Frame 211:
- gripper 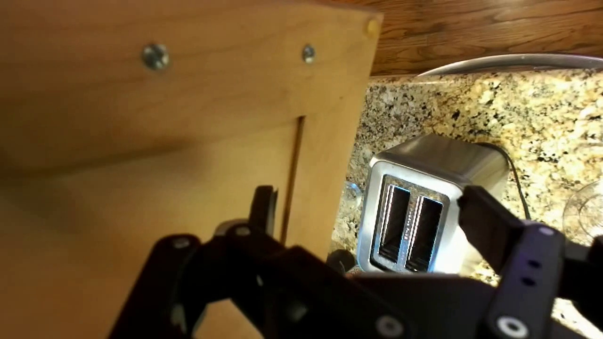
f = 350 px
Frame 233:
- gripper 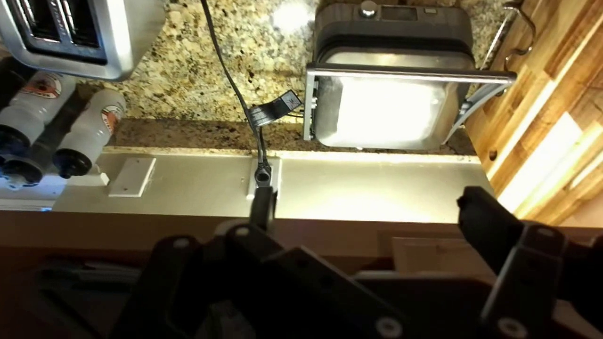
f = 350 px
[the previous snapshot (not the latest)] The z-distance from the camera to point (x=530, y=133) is 60 cm.
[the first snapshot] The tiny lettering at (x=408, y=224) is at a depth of 60 cm.
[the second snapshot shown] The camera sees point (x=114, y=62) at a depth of 54 cm.
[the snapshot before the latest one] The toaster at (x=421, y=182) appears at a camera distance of 55 cm.
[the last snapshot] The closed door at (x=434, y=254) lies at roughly 31 cm from the camera.
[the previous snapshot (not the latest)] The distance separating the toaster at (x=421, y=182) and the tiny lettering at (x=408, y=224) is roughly 9 cm.
